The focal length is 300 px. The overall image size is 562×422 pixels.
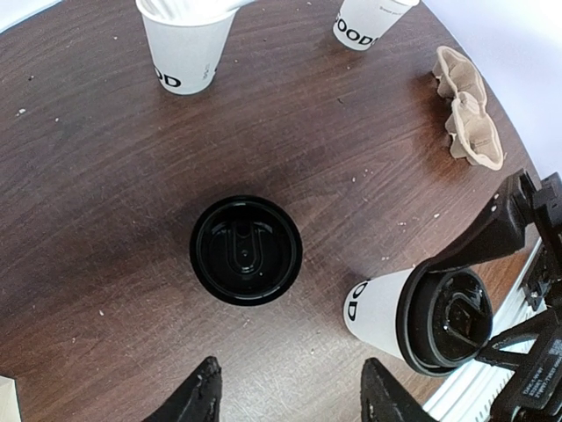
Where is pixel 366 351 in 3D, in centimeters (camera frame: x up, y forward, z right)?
(-13.4, 27.6, 7.9)

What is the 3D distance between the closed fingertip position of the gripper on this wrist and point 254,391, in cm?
17.9

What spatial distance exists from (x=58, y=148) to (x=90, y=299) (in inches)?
5.95

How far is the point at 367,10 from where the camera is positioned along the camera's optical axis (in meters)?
0.292

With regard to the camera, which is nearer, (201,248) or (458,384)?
(201,248)

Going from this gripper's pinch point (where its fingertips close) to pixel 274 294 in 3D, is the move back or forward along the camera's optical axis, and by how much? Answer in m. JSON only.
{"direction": "forward", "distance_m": 0.128}

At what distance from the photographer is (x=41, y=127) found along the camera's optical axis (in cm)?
22.2

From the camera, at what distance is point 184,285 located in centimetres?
24.0

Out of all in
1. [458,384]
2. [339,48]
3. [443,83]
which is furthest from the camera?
[443,83]

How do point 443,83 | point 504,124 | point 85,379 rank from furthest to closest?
point 504,124, point 443,83, point 85,379

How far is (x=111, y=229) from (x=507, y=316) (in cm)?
52.7

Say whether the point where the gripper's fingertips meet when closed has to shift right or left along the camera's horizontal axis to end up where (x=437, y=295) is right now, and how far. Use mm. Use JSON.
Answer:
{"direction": "right", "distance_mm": 94}

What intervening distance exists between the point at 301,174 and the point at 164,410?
0.848 feet

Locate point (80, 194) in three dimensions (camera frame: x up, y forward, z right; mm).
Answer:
(23, 226, -193)

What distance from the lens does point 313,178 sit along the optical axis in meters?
0.299

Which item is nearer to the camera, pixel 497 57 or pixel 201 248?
pixel 201 248

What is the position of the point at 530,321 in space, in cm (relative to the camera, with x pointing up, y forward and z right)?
(-7.4, 15.7, 17.6)

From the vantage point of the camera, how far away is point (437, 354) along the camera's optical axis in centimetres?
15.9

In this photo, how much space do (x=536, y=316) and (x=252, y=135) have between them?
0.981 feet

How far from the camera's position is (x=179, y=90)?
0.269 meters

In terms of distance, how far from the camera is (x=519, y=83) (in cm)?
45.5

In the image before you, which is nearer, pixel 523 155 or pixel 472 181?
pixel 472 181

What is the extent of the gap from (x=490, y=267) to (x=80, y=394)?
1.692ft

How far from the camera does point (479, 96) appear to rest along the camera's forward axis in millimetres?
387

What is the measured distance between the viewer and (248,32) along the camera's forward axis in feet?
1.046

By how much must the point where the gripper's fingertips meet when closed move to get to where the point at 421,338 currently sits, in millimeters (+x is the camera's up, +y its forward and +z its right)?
(-23, 72, 83)

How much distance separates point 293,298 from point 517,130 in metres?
0.613
